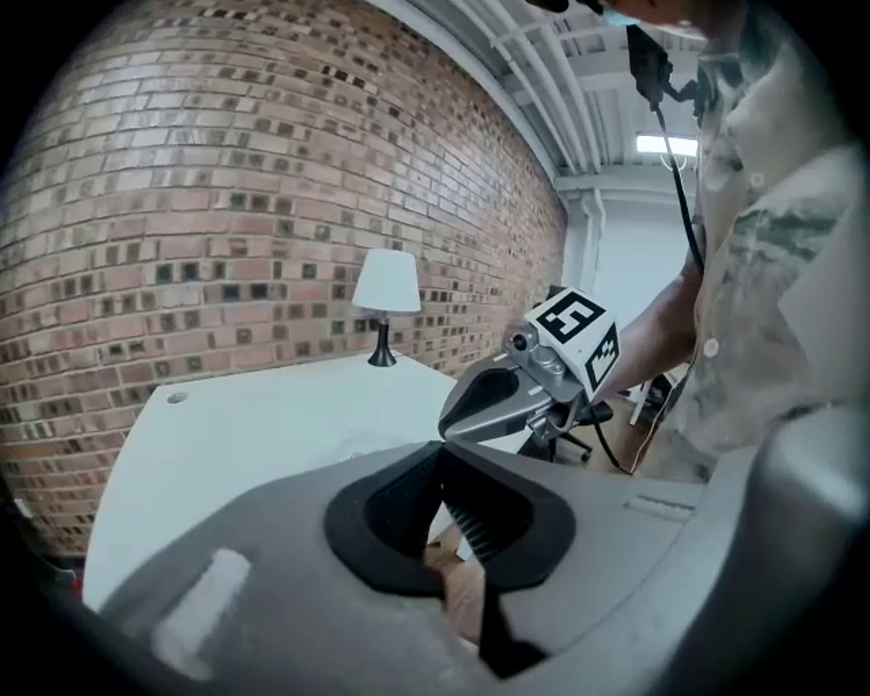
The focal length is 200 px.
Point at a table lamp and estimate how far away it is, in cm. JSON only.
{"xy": [384, 297], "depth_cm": 53.2}
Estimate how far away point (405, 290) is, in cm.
55.7
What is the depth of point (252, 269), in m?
0.41
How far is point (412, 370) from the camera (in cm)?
63.9
